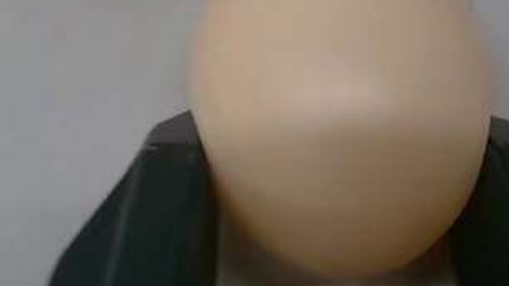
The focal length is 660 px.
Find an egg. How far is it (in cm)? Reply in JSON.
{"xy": [341, 78], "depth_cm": 7.1}
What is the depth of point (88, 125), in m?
0.106
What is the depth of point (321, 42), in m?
0.073
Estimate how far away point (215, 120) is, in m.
0.078
